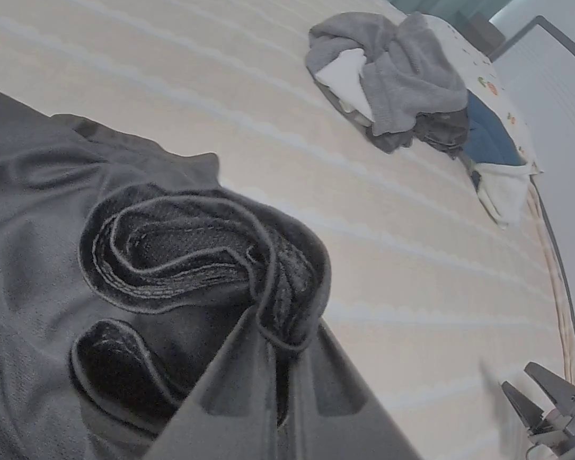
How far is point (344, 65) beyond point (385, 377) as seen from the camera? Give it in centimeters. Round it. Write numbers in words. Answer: Eight centimetres.
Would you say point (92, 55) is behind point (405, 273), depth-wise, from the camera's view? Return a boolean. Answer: False
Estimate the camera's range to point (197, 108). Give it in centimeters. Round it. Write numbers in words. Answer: Twenty-two centimetres.
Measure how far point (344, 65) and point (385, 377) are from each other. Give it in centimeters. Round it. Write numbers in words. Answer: Thirty-four centimetres.
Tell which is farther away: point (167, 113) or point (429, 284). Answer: Point (429, 284).
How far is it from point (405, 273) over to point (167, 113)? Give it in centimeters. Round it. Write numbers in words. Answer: Twenty-eight centimetres.
